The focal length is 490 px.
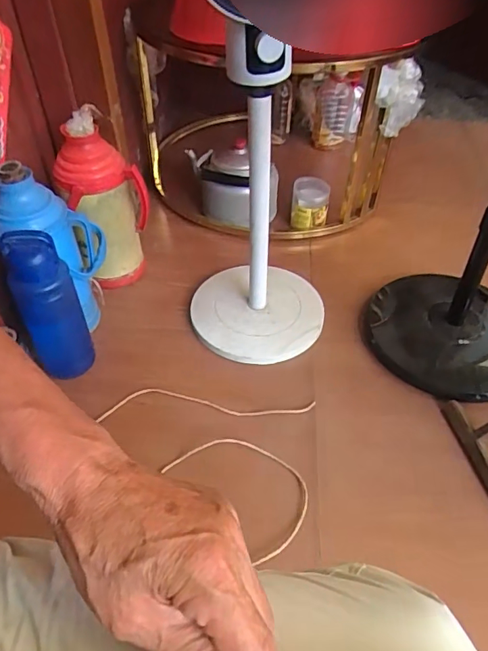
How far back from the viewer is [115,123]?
1.148m

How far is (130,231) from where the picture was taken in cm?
111.8

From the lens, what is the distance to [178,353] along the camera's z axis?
40.67 inches

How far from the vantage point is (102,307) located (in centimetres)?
109.5

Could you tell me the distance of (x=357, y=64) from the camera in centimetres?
103.6

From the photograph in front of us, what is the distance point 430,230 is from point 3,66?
3.778 ft

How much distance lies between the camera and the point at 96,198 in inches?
39.99

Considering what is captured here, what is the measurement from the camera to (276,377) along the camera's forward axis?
0.993 m

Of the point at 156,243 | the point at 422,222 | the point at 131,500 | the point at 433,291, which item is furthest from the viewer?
the point at 422,222

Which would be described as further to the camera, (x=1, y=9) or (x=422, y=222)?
(x=422, y=222)

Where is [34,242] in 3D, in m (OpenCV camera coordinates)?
(-0.344, -0.136, 0.794)

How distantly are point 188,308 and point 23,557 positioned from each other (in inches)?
31.11

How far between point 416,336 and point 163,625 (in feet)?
3.110

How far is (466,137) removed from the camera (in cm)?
160.6

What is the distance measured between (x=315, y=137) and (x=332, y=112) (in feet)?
0.333

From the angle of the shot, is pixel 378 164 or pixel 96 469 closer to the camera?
pixel 96 469

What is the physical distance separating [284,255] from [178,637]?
1.133 metres

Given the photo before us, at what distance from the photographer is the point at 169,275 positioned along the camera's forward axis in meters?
1.201

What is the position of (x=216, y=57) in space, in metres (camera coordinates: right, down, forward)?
(-0.057, -0.562, 1.017)

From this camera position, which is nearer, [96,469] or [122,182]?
[96,469]

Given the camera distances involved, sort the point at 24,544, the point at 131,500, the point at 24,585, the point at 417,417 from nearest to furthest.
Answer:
1. the point at 131,500
2. the point at 24,585
3. the point at 24,544
4. the point at 417,417

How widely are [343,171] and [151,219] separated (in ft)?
2.192

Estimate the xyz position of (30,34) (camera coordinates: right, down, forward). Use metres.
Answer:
(-0.424, -0.578, 0.964)
